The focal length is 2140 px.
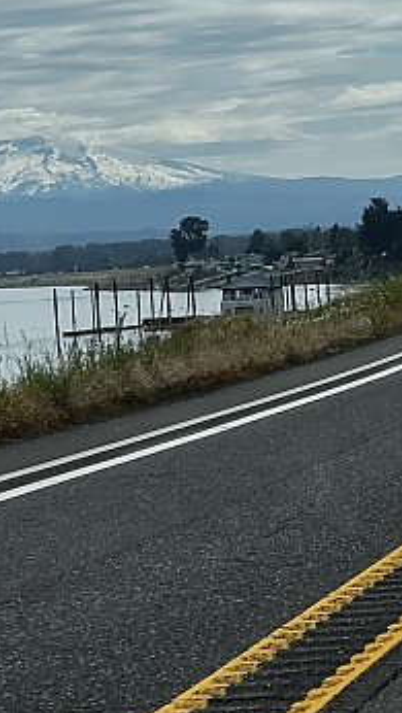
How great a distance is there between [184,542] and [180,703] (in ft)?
12.6

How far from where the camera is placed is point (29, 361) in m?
21.4

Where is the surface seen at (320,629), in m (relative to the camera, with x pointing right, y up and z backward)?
(0.45, -1.03, -8.09)

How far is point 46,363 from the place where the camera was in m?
21.8

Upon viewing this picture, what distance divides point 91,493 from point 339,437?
3.11 metres

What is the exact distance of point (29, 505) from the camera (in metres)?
12.7

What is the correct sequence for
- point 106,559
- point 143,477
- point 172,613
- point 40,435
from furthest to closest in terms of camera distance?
point 40,435 > point 143,477 > point 106,559 > point 172,613

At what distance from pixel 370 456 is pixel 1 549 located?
4164 millimetres

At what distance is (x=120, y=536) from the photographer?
438 inches

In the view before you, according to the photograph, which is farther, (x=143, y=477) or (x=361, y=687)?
(x=143, y=477)

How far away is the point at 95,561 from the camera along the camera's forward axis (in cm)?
1028

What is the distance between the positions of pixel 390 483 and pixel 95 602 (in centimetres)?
402

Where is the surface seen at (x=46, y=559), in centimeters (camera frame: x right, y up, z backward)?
(-75, -98, -1041)

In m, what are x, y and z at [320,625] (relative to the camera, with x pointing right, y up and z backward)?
(0.46, -1.03, -8.19)

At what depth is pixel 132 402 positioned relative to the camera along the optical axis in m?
21.6

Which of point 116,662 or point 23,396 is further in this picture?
point 23,396

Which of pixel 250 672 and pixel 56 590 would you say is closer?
pixel 250 672

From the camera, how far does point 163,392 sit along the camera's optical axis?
73.4ft

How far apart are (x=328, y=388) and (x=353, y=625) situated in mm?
13385

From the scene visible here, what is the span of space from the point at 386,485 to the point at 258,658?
518 centimetres

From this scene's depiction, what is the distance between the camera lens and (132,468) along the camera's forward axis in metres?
14.7

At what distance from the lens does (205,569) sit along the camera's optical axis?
982 centimetres

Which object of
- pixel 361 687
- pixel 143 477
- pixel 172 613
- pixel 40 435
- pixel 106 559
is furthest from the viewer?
pixel 40 435
